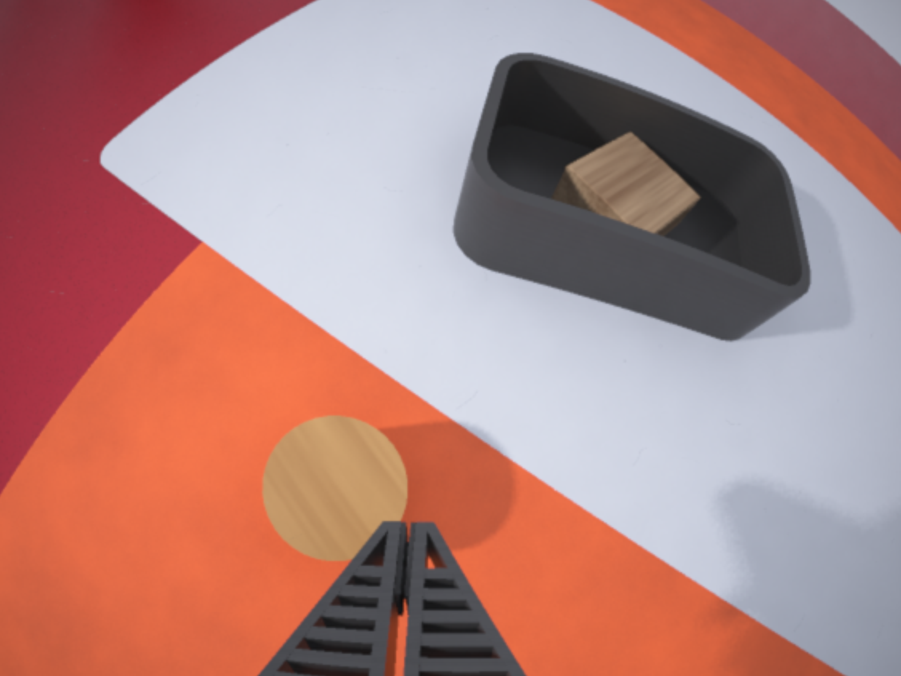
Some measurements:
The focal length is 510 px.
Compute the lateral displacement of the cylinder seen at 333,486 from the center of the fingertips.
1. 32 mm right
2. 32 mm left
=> 2
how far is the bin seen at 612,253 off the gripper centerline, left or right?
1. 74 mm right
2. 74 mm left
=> 1
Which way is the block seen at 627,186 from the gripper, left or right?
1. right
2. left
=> 1
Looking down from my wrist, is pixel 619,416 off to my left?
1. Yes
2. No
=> 2
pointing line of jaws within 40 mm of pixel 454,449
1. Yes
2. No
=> 2
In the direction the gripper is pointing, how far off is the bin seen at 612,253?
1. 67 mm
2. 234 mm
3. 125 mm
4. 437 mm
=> 3
